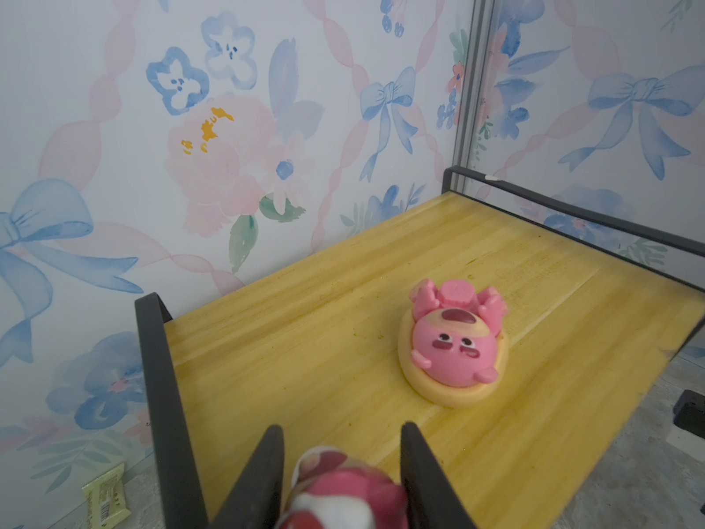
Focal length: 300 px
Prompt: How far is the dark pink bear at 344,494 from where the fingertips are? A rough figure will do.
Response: About 0.03 metres.

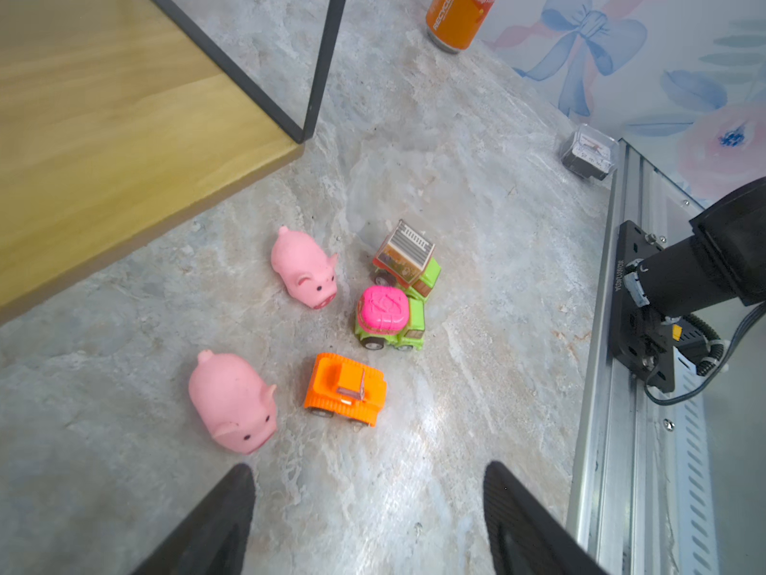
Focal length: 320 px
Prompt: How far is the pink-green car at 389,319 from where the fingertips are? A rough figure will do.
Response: About 0.10 metres.

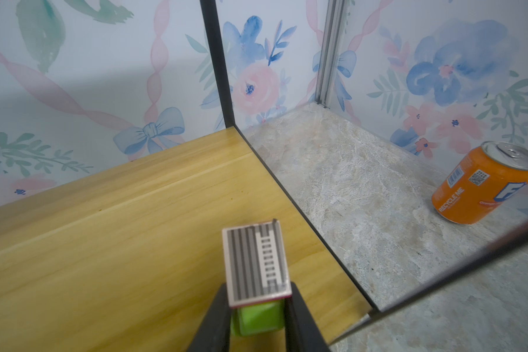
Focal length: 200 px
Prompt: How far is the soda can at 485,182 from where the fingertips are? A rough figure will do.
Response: About 0.35 metres.

